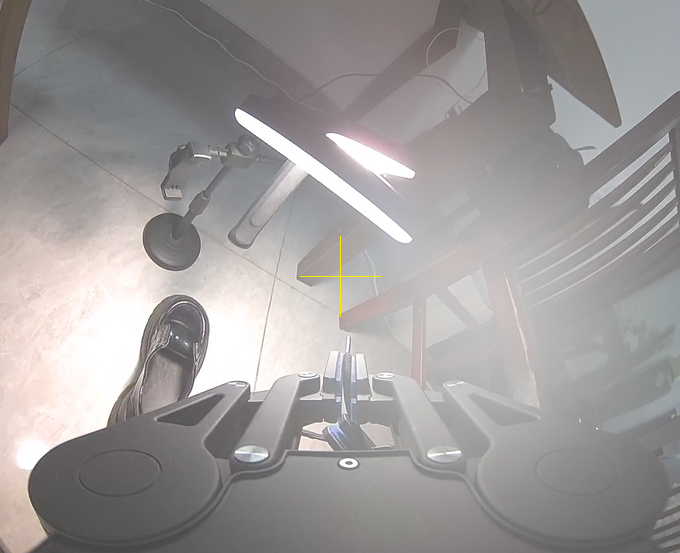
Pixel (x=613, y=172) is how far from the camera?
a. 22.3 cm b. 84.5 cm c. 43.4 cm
c
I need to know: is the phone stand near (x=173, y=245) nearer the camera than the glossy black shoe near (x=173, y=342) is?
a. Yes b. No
b
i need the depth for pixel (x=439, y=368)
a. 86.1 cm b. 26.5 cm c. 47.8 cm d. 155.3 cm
a
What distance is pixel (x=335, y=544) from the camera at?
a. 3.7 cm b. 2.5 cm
a
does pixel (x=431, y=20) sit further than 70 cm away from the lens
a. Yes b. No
a
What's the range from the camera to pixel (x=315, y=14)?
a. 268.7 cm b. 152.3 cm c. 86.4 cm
c
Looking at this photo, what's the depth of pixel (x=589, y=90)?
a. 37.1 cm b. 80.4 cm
a
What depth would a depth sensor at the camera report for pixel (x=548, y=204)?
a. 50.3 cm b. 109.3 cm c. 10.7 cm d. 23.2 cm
a
